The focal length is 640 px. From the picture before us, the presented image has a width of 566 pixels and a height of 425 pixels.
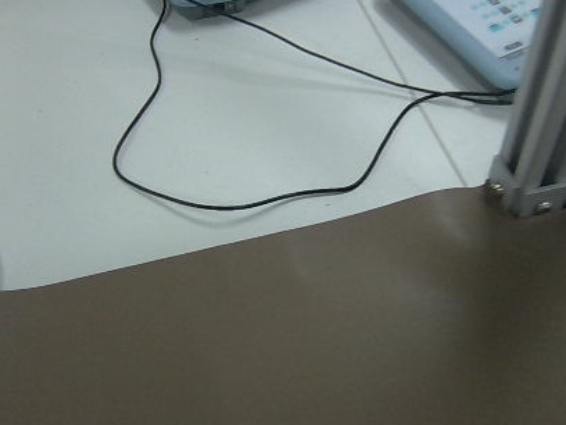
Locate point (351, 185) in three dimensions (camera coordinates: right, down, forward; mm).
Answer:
(52, -20, 484)

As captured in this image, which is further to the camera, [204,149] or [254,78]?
[254,78]

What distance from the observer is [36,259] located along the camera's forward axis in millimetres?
458

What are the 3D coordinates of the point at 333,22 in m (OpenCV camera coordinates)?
(0.049, -0.182, 0.620)

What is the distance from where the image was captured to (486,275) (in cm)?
33.9

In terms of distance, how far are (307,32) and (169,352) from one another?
1.256 feet

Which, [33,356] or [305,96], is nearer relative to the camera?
[33,356]

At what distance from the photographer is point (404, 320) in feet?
1.071

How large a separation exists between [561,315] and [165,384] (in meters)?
0.200

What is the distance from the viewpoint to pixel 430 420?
295 millimetres

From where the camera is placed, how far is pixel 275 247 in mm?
358

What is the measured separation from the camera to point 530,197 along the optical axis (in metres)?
0.348

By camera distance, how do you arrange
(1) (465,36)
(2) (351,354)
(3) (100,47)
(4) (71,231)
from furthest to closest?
(3) (100,47), (1) (465,36), (4) (71,231), (2) (351,354)

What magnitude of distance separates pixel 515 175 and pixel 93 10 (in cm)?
47.7

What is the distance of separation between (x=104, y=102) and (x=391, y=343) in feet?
1.193

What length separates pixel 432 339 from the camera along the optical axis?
0.319 metres

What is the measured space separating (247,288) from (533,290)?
14.9cm

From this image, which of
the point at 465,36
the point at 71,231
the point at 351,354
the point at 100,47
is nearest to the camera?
the point at 351,354

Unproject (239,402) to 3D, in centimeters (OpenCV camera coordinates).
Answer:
(-2.1, 9.0, 30.5)

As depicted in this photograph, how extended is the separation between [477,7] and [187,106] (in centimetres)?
27.8

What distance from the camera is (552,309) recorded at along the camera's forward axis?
12.81 inches

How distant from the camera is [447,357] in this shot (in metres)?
0.313

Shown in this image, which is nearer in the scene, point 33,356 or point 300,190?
point 33,356
